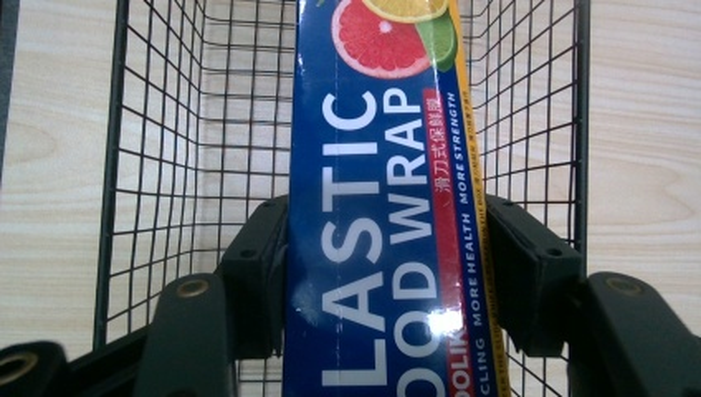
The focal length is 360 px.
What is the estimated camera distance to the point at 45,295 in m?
0.17

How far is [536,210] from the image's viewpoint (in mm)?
200

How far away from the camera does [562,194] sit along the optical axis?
0.20m

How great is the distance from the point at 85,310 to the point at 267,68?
15.1 cm

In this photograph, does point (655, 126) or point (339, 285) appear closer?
point (339, 285)

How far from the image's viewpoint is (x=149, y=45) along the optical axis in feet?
0.42

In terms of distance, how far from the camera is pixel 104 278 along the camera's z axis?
105 millimetres

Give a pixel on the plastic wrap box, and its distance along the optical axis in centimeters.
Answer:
(384, 207), 7.7 centimeters

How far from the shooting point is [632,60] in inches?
8.21

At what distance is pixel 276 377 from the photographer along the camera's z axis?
182 mm

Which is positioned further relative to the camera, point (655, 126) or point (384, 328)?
point (655, 126)

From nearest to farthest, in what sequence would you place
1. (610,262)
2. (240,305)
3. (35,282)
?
(240,305)
(35,282)
(610,262)

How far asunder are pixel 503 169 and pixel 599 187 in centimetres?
5.9

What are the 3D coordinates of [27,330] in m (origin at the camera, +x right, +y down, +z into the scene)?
(-0.155, 0.064, 0.171)

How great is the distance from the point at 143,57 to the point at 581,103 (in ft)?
0.64

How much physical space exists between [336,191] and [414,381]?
1.59 inches

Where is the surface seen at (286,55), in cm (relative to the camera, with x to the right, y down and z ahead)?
(-3.3, -7.5, 18.8)

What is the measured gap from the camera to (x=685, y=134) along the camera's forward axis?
21.0 centimetres
